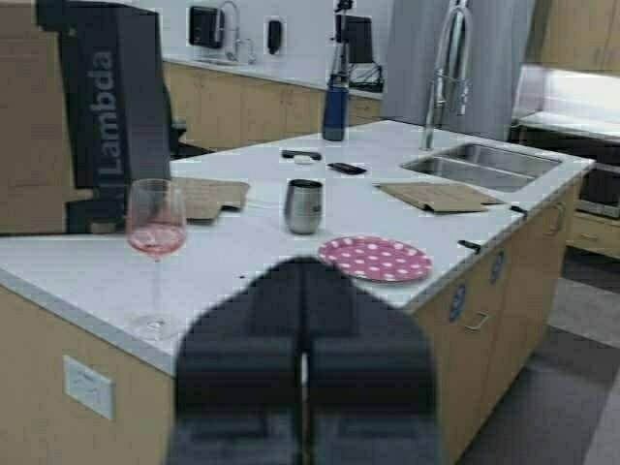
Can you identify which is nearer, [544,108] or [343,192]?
[343,192]

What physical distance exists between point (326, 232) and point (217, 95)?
398.9cm

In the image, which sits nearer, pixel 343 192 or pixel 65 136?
pixel 65 136

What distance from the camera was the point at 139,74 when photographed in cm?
121.9

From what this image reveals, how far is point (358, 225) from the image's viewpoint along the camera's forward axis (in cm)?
144.5

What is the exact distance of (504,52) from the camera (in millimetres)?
3623

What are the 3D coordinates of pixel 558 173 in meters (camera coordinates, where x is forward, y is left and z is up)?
(2.194, -0.819, 0.276)

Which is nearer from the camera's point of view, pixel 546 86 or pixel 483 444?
pixel 483 444

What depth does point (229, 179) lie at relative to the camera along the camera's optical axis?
5.505 ft

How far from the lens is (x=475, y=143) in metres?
2.571

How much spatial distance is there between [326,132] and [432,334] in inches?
45.45

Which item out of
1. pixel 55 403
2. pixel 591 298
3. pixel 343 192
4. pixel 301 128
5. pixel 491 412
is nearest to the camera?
pixel 55 403

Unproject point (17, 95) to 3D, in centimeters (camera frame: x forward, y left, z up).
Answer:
(110.7, 51.7, 27.6)

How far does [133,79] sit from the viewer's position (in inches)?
46.43

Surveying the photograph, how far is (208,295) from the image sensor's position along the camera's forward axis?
3.365 feet

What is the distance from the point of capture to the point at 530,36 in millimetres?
3738

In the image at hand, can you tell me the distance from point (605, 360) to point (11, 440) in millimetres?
2352

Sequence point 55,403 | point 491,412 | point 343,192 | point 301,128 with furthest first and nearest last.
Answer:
point 301,128 > point 491,412 > point 343,192 > point 55,403

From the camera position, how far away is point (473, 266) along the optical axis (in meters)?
1.475

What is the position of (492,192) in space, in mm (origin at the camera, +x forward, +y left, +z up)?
(1860, -505, 180)

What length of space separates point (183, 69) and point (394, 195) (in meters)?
3.964

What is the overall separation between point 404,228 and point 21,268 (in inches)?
31.29

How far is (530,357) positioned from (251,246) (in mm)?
1821
